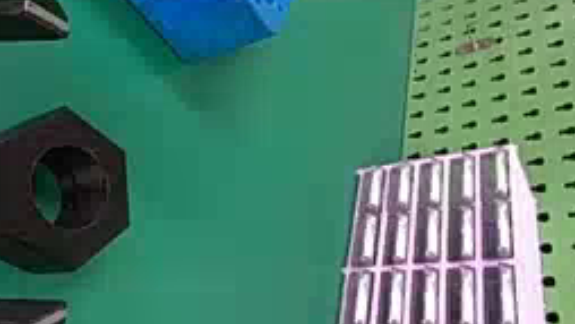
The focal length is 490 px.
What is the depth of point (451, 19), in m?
1.06
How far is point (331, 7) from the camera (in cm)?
74.9
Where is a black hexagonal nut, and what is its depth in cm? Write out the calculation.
Location: (46, 245)
Opposite edges: (35, 118), (46, 272)
Span in the image = √((46 − 35)² + (272 − 118)²) = 154 px
Actual span ≈ 8.9 cm
Distance = focal length × actual span ÷ span in the image = 490 × 8.9 ÷ 154 = 28.3 cm
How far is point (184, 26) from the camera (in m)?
0.42
